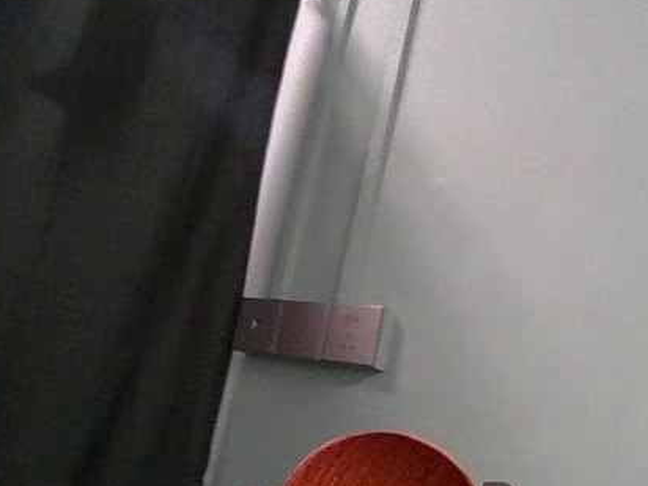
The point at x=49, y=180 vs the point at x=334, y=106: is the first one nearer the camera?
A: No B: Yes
B

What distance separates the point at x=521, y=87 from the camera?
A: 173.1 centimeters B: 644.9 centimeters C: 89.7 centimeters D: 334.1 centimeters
C

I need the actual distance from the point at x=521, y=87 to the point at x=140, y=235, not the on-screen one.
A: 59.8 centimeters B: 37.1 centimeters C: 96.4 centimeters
A

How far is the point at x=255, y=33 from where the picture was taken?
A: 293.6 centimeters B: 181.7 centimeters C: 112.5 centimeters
C

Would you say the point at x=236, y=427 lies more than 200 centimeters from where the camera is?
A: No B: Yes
A

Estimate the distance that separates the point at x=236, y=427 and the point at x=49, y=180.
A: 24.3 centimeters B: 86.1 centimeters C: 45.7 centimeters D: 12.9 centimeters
C

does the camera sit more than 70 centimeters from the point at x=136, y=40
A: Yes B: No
A

